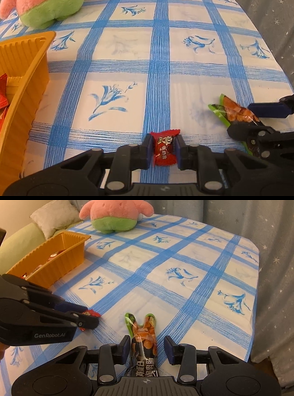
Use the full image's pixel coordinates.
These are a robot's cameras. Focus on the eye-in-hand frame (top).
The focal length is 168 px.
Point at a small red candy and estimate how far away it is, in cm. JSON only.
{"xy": [165, 150], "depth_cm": 14.0}
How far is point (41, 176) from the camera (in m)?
0.053
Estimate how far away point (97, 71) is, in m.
0.216
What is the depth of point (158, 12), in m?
0.310
